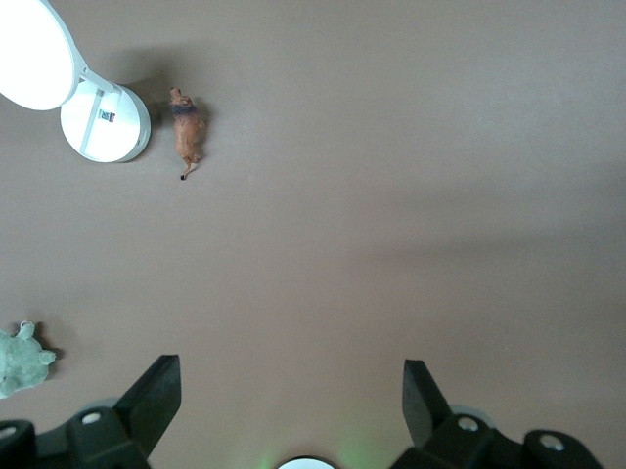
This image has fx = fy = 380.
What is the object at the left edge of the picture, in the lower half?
It is a pale green toy that looks like a small animal.
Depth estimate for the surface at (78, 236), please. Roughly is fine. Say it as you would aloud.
Twenty-four inches.
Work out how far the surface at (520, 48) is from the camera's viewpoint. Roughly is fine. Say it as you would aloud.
Twenty-two inches.
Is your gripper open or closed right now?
Open
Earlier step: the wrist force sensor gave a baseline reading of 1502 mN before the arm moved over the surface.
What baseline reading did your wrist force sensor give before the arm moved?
1502 mN
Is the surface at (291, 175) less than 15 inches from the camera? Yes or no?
No.
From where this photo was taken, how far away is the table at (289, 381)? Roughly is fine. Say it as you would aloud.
Twenty-six inches.
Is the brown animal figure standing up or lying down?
Lying down
